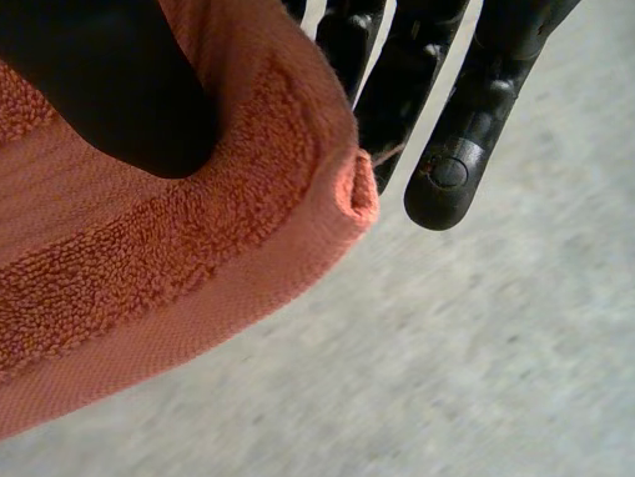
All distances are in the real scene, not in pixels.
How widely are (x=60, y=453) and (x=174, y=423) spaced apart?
0.111 meters

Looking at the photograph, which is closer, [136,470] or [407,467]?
[136,470]

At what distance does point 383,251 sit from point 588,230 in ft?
1.199

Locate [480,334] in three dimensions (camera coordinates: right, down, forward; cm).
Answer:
(21.9, 12.8, 68.4)

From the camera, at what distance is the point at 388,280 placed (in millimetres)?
639

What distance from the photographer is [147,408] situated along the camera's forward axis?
51.0 cm

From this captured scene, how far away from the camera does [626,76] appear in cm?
86.6

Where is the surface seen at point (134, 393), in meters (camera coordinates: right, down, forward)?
(-0.190, 0.161, 0.504)

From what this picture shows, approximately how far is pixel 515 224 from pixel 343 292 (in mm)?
295

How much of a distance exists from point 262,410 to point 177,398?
0.096 meters

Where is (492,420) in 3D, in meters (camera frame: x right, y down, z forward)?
(0.230, 0.239, 0.673)

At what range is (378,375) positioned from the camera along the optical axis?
0.617 metres

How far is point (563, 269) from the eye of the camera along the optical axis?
2.478ft

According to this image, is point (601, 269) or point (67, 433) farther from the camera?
point (601, 269)

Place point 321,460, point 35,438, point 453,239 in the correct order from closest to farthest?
point 35,438
point 321,460
point 453,239

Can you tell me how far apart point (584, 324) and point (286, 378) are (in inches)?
18.54

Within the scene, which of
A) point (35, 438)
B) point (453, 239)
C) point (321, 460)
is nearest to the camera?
point (35, 438)

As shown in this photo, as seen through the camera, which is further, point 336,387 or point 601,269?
point 601,269

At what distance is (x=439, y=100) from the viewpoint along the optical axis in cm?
70.4

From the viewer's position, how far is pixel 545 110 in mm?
783

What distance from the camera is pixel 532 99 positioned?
2.541ft

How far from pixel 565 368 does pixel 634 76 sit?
0.527 m

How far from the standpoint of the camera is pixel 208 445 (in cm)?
52.9
